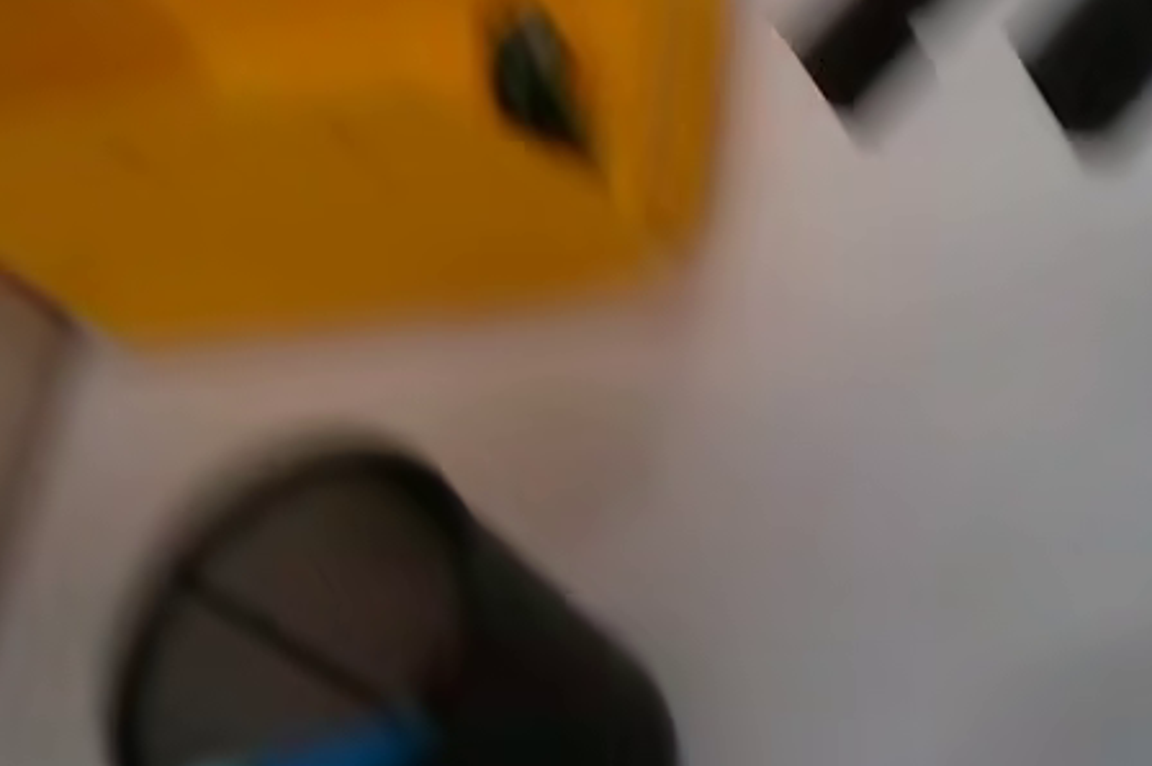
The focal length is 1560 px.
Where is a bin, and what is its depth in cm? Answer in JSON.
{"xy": [286, 106], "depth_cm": 36.2}
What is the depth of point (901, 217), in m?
0.439
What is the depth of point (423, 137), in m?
0.367
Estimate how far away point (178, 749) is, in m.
0.318
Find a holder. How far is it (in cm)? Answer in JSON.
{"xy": [389, 649], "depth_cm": 37.1}
